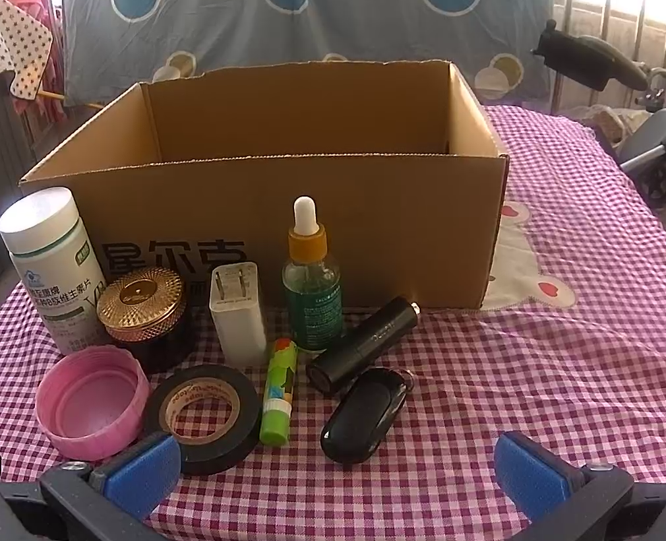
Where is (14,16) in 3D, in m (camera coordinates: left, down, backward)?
(0.877, -0.735, -1.044)

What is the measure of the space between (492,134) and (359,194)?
8.9 centimetres

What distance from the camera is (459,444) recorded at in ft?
0.785

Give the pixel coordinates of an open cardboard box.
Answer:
(277, 239)

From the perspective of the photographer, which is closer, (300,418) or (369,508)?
(369,508)

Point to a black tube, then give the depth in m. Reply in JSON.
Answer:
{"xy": [363, 346], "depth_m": 0.276}

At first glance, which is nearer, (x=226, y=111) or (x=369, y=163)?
(x=369, y=163)

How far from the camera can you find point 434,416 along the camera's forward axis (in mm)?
254

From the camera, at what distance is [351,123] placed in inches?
17.95

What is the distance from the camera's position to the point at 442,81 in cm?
42.2

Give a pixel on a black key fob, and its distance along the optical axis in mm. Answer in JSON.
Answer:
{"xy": [363, 423], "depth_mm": 239}

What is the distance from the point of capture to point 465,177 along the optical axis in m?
0.261

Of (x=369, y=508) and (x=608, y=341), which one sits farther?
(x=608, y=341)

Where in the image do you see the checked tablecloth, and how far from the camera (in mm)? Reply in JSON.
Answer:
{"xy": [574, 371], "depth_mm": 272}

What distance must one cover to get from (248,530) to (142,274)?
0.555 feet

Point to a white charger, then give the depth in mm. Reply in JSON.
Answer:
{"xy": [238, 311], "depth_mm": 264}

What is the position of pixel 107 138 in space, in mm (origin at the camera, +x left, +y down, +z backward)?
(193, -117, -389)

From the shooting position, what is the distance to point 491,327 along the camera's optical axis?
30.4 cm

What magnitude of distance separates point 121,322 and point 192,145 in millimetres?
267

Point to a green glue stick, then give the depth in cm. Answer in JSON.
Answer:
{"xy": [279, 392], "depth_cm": 25.6}

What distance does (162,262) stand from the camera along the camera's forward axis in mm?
313

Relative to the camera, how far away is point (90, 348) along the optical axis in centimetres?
27.5

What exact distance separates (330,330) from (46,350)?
0.199 meters
